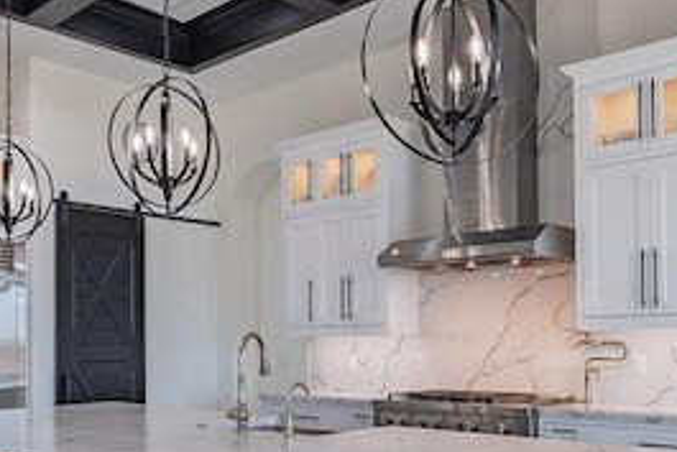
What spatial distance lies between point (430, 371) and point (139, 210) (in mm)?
2811

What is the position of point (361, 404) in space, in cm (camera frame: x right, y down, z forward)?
(16, 122, 526)

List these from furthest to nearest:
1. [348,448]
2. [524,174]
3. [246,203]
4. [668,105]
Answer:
1. [246,203]
2. [524,174]
3. [668,105]
4. [348,448]

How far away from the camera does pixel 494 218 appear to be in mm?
4891

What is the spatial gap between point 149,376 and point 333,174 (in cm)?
249

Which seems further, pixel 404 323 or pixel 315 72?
pixel 315 72

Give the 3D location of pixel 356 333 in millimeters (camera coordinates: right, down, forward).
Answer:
(134, 783, 5662)

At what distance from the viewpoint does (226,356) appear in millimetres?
7556

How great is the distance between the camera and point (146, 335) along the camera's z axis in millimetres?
6942

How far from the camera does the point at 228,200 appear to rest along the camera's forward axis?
7.63 m

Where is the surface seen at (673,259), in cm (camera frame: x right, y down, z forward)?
(175, 18, 407)

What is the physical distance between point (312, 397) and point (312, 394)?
36 cm

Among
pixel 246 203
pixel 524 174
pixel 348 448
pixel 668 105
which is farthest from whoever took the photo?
pixel 246 203

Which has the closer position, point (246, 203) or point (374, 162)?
point (374, 162)

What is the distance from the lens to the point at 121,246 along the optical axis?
22.5 feet

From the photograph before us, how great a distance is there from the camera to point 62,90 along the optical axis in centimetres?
656

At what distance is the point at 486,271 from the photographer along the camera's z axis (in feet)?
17.5

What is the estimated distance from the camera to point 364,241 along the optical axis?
5713 mm

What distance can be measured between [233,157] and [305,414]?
281 cm

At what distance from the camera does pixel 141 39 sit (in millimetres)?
6042

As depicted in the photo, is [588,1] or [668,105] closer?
[668,105]

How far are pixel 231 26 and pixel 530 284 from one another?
283 centimetres

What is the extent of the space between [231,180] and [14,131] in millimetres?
1887
